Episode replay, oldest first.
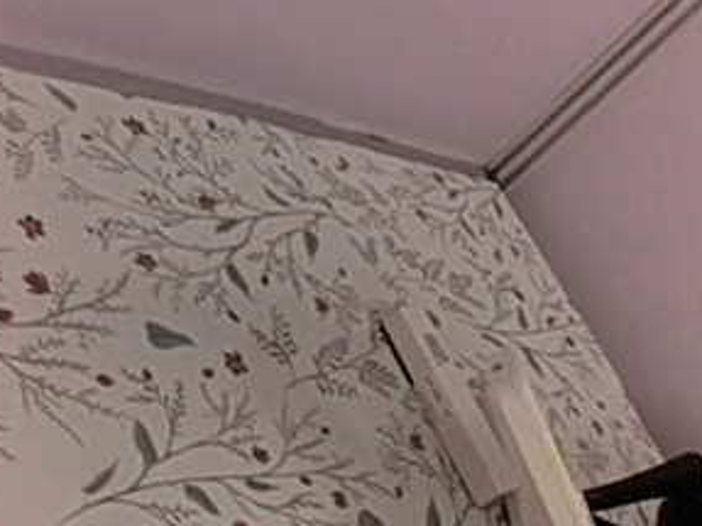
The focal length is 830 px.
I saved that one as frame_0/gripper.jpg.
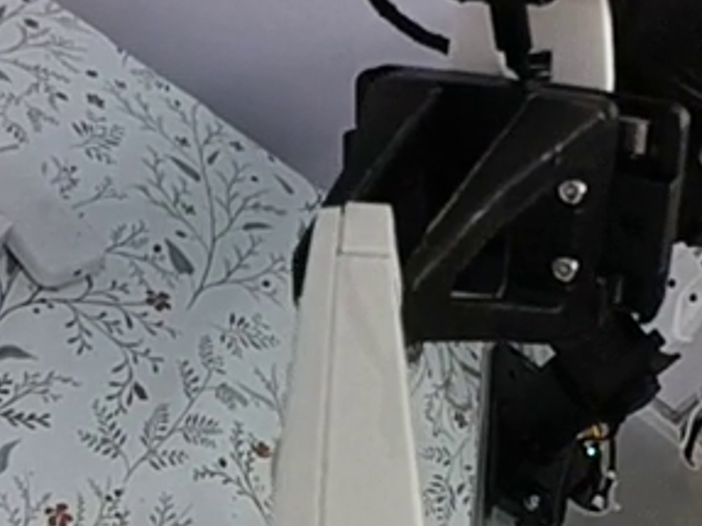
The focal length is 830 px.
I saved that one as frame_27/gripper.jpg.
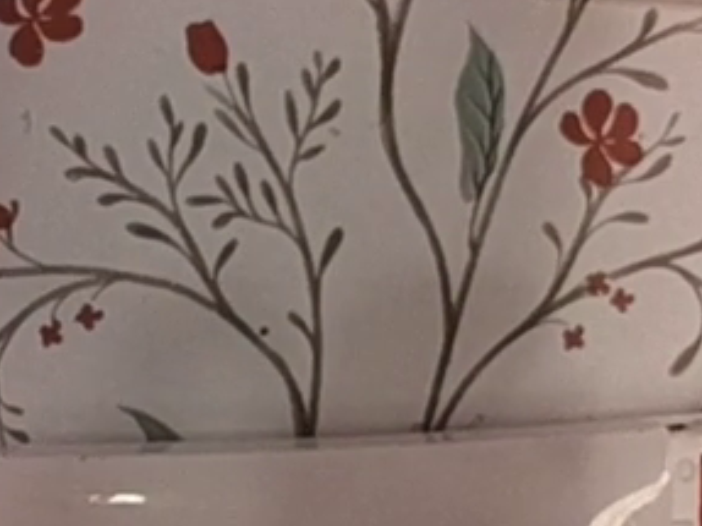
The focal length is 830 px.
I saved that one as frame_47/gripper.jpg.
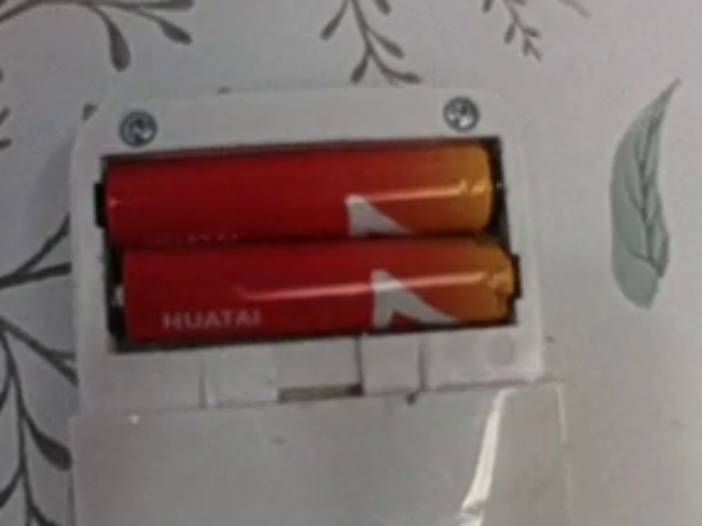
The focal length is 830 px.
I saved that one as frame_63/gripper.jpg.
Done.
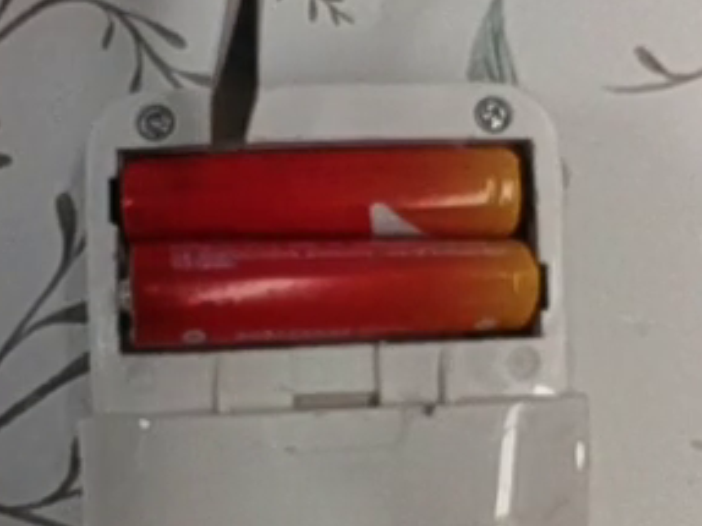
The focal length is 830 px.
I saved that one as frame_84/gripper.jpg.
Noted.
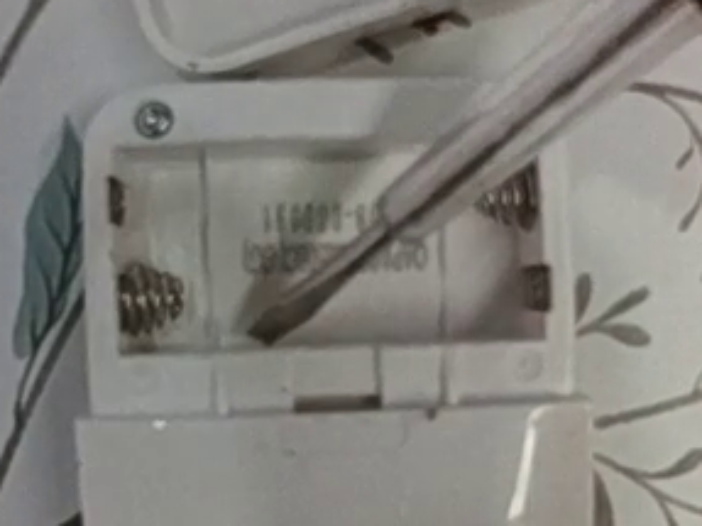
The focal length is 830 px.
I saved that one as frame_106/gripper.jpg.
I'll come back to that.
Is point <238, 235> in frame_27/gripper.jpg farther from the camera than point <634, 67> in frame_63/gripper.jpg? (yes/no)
yes
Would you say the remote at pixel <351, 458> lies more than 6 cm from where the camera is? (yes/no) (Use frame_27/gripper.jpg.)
yes
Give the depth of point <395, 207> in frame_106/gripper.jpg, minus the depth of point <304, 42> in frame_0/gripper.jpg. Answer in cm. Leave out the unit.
-60.1
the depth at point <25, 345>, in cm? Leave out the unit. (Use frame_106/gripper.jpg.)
9.7
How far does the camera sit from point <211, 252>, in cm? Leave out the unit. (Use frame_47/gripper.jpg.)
12.6
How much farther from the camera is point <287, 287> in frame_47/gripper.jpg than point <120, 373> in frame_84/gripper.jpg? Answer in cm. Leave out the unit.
4.3
